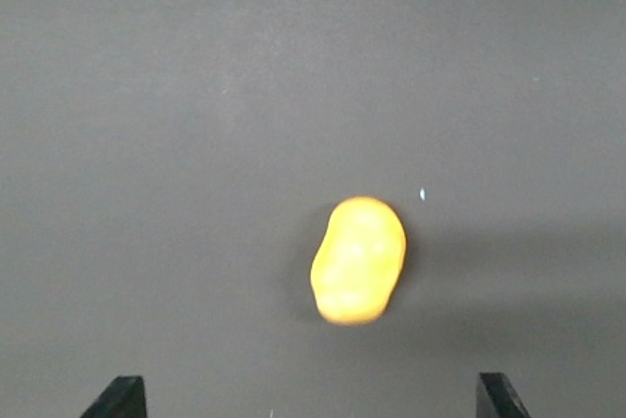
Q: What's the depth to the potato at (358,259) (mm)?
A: around 398 mm
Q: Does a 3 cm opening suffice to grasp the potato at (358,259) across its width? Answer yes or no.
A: no
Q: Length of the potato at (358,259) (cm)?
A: around 9.5 cm
